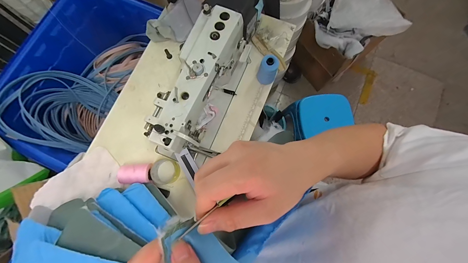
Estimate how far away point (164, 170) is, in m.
0.674
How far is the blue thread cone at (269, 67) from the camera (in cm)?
73.3
